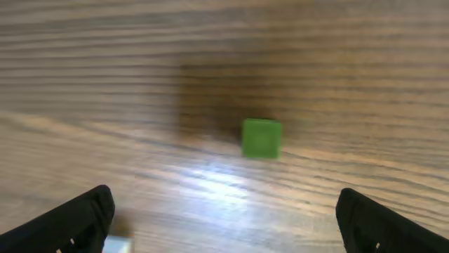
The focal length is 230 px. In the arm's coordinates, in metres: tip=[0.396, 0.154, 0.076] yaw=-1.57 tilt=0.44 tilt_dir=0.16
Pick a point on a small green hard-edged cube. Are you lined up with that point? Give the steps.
Small green hard-edged cube: pixel (262, 130)
Going straight down, the gripper lands at: (233, 158)
Offset right in the picture ≈ 0.022 m
Offset up in the picture ≈ 0.026 m
Picture right, in the arm's axes = (cos(yaw), sin(yaw)) = (cos(-1.57), sin(-1.57)) = (0.001, -1.000)
Picture up, in the arm's axes = (-sin(yaw), cos(yaw)) = (1.000, 0.001)
Move = offset right × picture right + offset up × picture up = 0.022 × (0.001, -1.000) + 0.026 × (1.000, 0.001) = (0.026, -0.022) m
New position = tip + move = (0.396, 0.154) + (0.026, -0.022) = (0.422, 0.132) m
Distance to move = √(0.026² + (-0.022)²) = 0.034 m
Lined up (within 0.02 m)? 0.034 ≥ 0.02, so no
